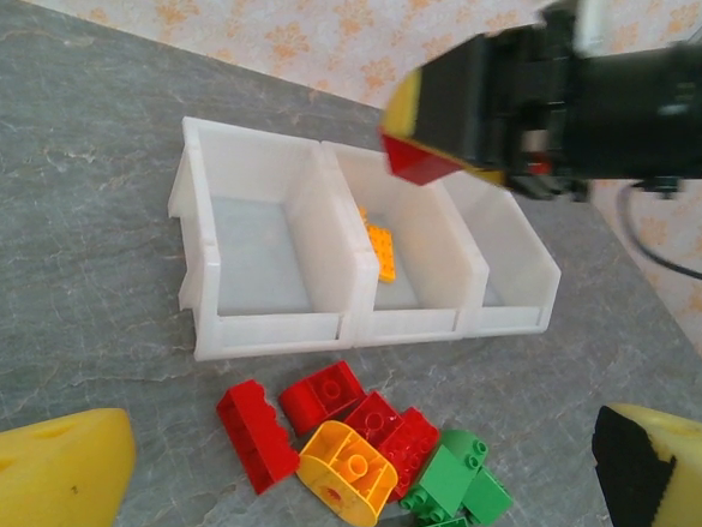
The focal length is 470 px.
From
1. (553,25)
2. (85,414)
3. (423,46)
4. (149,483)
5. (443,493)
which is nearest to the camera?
(85,414)

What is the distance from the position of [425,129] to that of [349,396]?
0.21 metres

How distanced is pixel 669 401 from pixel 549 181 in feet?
1.67

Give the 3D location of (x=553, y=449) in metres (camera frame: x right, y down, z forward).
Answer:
(0.189, 0.174, 0.439)

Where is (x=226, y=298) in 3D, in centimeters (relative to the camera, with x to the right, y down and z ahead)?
(-9.8, 2.7, 37.3)

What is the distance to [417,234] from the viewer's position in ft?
1.58

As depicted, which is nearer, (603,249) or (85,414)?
(85,414)

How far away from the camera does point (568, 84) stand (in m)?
0.20

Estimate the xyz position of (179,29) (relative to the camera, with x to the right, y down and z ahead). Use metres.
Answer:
(-0.206, -0.281, 0.560)

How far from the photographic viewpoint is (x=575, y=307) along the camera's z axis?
60.7 centimetres

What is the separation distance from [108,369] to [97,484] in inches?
9.62

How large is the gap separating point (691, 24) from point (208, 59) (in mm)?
752

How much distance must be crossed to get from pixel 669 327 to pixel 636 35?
0.46 metres

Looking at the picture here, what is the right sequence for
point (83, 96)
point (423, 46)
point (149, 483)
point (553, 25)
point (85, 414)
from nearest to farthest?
point (85, 414) < point (553, 25) < point (149, 483) < point (83, 96) < point (423, 46)

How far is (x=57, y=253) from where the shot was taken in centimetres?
33.3

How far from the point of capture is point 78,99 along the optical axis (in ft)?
1.42

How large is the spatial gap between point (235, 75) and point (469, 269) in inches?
14.84

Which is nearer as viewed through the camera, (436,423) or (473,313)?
(436,423)

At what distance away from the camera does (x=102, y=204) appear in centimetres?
37.4

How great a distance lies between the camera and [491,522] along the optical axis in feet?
1.14

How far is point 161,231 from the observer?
385 millimetres

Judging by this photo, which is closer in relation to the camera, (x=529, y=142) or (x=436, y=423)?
(x=529, y=142)

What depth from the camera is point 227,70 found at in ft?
1.88
